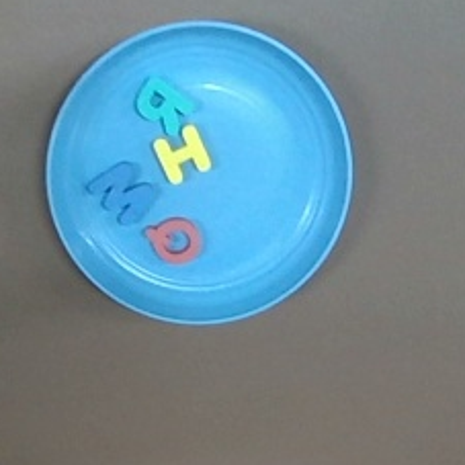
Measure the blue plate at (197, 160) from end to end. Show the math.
True size ≈ 19.5 cm
Endpoints: (48, 173), (351, 173)
Apparent size = 351 − 48 = 303 px
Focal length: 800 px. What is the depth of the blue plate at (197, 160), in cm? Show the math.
Distance from the camera = focal length × true size / apparent size = 800 × 19.5 / 303 = 51.5 cm
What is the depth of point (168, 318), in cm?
54.9
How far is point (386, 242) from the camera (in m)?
0.554
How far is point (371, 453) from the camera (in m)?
0.625
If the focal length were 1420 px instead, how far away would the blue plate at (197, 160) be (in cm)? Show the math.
Distance from the camera = focal length × true size / apparent size = 1420 × 19.5 / 303 = 91.4 cm
